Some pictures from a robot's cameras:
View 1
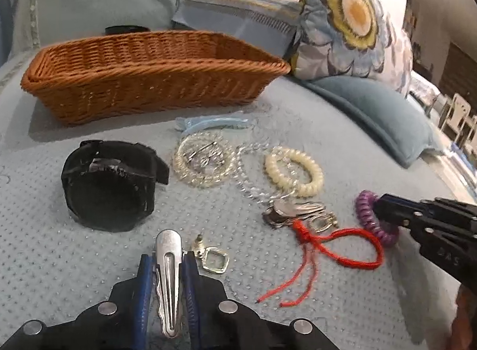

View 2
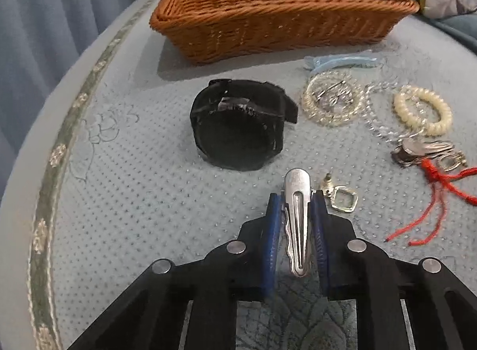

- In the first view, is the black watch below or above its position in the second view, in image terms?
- Below
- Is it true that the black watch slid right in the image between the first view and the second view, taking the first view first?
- Yes
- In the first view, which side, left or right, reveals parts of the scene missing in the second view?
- Right
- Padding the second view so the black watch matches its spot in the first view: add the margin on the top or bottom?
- Top
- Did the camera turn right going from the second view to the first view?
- Yes
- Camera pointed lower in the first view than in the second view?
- No
